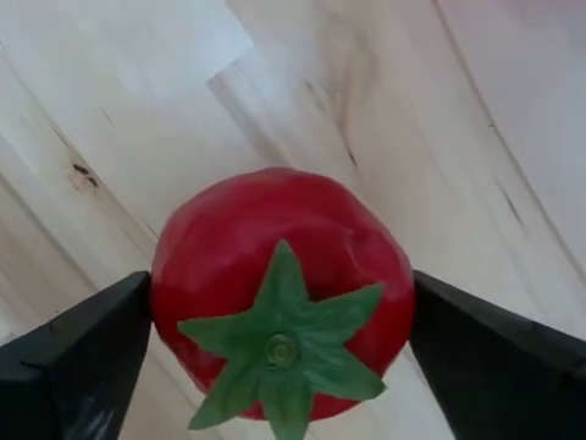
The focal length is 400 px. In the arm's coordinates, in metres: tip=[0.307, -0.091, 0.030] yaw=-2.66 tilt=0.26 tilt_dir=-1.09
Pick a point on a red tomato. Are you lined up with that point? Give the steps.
Red tomato: at (280, 300)
Spot straight below the gripper: (277, 289)
Offset right in the image ≈ -0.003 m
Offset up in the image ≈ 0.006 m (as if seen from straight overhead; perspective puts the point's pixel below the landing spot)
Image right, in the arm's axes = (cos(yaw), sin(yaw)) = (cos(-2.66), sin(-2.66)) = (-0.886, -0.463)
Image up, in the arm's axes = (-sin(yaw), cos(yaw)) = (0.463, -0.886)
Move = offset right · image right + offset up · image up = -0.003 · (-0.886, -0.463) + 0.006 · (0.463, -0.886) = (0.005, -0.004) m
New position = tip + move = (0.307, -0.091) + (0.005, -0.004) = (0.312, -0.095) m
Length of the move = √(0.005² + (-0.004)²) = 0.006 m
Lined up (within 0.02 m)? 0.006 < 0.02, so yes
